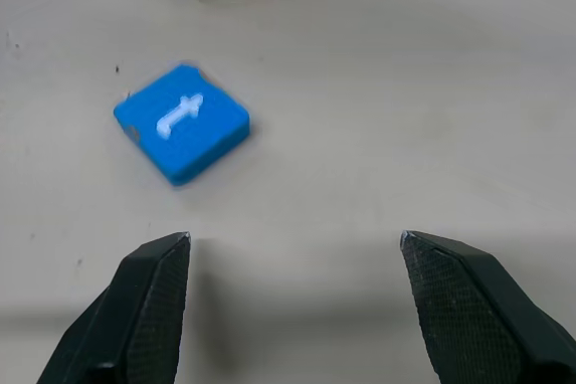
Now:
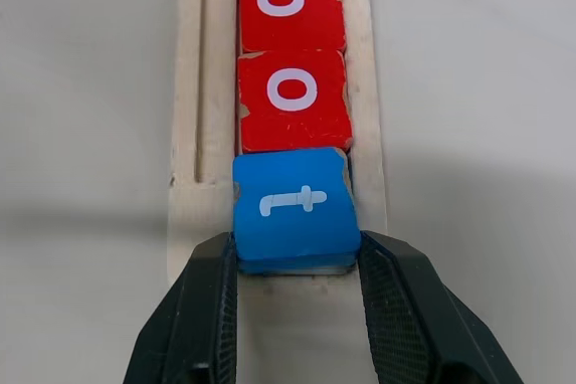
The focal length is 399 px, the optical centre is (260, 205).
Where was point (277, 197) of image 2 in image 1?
moved
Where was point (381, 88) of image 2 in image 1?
out of view
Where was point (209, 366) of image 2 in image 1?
on the gripper
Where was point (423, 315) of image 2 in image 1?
on the gripper
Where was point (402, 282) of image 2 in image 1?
on the gripper
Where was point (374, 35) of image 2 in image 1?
out of view
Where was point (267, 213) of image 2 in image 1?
moved
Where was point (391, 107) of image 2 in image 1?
out of view
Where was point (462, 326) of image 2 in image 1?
on the gripper
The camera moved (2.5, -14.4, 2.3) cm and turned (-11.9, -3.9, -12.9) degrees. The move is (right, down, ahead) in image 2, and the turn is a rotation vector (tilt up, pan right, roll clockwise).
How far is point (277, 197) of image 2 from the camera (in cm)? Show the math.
Same point in image 1: it moved, so can't triangulate
Depth by eye ≈ 9.4 cm
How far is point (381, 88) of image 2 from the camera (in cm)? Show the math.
Same point in image 1: out of view, so can't triangulate
Depth by eye ≈ 12.2 cm
